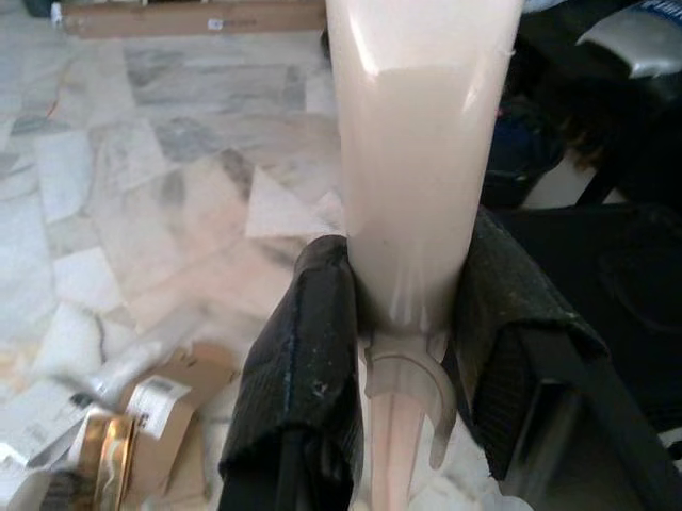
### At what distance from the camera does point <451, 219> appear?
Approx. 6.6 cm

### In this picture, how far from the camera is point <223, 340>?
Approx. 87.4 cm

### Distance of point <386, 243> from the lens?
Approx. 6.8 cm

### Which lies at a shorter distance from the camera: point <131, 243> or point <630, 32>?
Point <630, 32>

